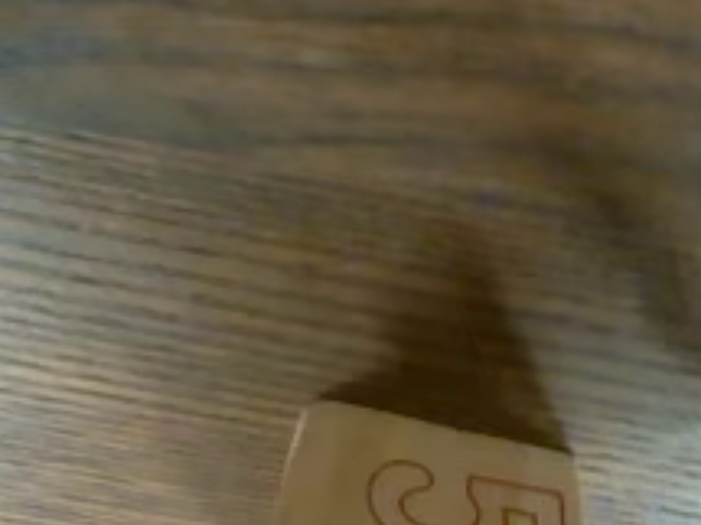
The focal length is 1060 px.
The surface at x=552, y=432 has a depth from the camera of 111 millimeters.
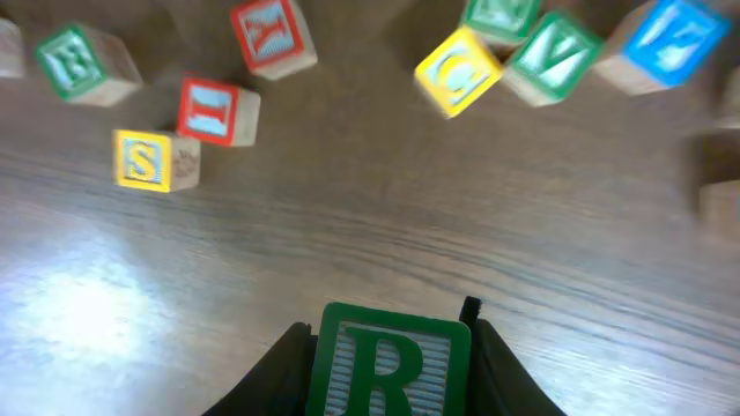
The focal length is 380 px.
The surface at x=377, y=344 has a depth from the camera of 74 millimeters.
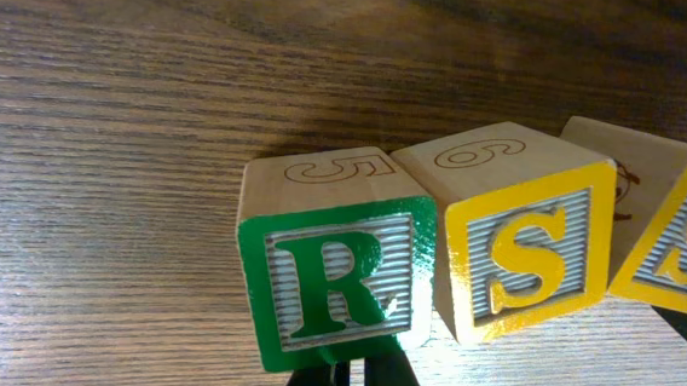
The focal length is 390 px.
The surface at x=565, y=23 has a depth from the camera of 85 millimeters.
